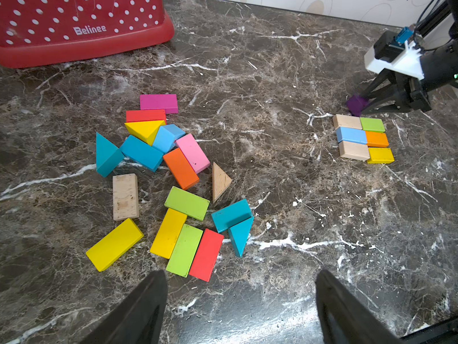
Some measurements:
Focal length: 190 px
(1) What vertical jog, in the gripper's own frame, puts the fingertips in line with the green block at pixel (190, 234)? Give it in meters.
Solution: 0.110 m down
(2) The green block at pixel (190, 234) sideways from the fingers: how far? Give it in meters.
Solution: 0.068 m left
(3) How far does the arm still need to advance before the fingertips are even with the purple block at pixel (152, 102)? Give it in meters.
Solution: 0.281 m
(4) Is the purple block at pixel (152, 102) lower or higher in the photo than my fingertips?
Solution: higher
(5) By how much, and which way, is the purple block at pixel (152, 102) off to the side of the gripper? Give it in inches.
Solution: 5.8 in left
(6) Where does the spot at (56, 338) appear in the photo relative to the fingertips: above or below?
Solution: below
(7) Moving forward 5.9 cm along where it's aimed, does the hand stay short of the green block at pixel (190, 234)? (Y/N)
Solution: Y
